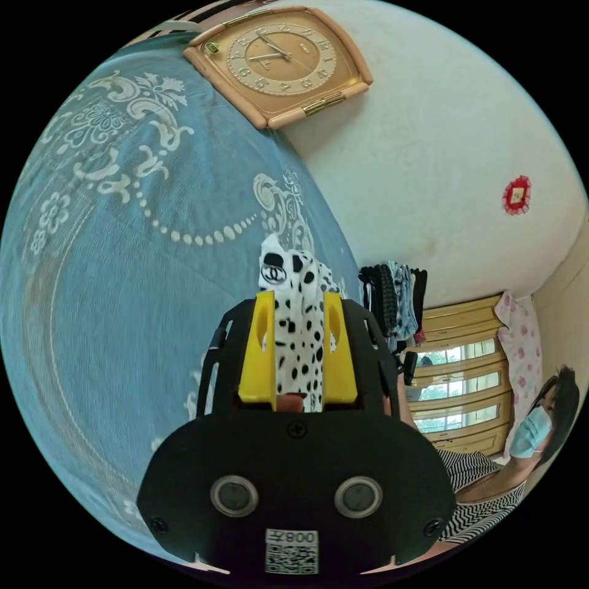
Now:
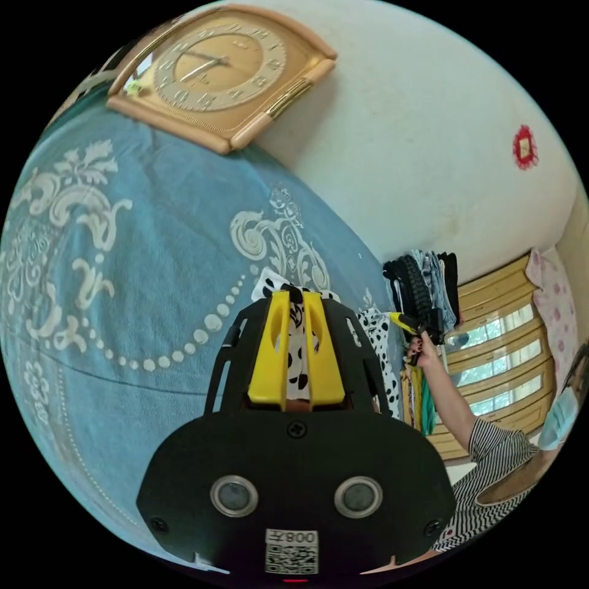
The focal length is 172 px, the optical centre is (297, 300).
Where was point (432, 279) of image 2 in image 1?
[402, 288]
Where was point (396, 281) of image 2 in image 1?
[368, 284]
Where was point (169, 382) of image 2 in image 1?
[185, 255]
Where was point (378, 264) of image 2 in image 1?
[356, 267]
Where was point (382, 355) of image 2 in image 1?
hidden
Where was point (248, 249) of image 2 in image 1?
[262, 200]
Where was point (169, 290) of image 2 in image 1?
[205, 196]
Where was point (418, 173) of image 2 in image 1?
[408, 193]
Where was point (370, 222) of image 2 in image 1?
[357, 225]
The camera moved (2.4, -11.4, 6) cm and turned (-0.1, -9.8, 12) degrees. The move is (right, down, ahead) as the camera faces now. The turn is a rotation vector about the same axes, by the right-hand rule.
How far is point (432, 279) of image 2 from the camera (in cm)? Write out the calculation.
Same point in image 1: (402, 288)
Lens distortion: too large to triangulate
Depth by eye ≈ 80.1 cm
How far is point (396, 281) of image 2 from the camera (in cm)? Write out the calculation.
Same point in image 1: (368, 284)
Lens distortion: too large to triangulate
Depth by eye ≈ 97.1 cm
